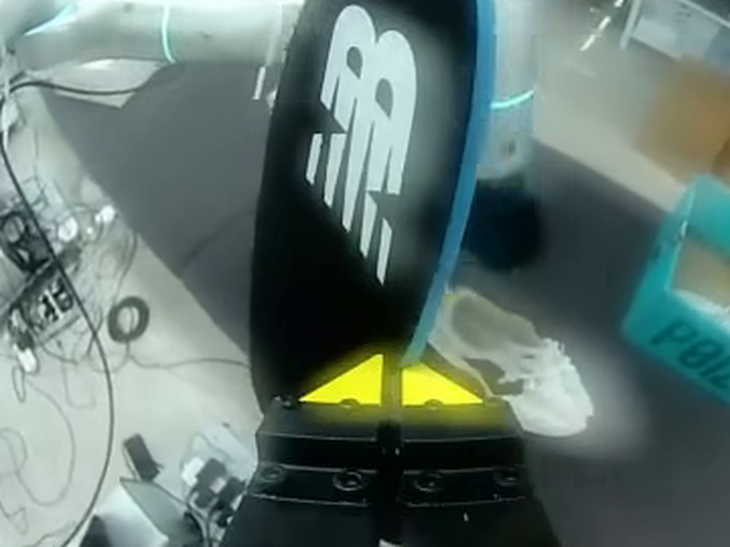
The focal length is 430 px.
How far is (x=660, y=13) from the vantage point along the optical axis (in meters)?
1.94

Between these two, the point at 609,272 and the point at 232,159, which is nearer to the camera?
the point at 609,272

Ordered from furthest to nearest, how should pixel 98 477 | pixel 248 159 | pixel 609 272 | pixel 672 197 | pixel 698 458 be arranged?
pixel 672 197 > pixel 98 477 > pixel 248 159 > pixel 609 272 > pixel 698 458

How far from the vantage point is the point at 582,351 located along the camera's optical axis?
2.034 ft

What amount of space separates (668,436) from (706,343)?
0.546 feet

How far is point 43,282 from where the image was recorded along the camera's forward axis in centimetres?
156.2

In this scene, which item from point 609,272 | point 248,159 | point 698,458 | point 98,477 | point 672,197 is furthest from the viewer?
point 672,197

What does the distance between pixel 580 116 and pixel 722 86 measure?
826 millimetres

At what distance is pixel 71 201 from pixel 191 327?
3.370ft

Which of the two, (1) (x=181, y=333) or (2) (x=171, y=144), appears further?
(1) (x=181, y=333)

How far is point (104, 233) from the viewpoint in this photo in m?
1.74

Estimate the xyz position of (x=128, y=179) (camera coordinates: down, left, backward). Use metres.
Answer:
(-0.195, 0.551, -0.868)

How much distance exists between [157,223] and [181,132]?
26.7 cm

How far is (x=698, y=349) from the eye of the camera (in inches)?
20.03

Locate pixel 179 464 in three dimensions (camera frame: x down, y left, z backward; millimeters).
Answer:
(621, 583, -1169)

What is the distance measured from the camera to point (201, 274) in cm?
73.8

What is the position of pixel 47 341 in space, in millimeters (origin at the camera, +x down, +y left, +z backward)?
(360, 1380, -1484)

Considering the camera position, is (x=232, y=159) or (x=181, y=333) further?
(x=181, y=333)

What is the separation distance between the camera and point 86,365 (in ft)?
4.73

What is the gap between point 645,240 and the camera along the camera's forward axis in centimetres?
70.2

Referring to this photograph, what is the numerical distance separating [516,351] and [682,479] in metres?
0.38

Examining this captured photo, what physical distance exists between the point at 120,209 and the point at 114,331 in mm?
918

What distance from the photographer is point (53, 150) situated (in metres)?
2.00
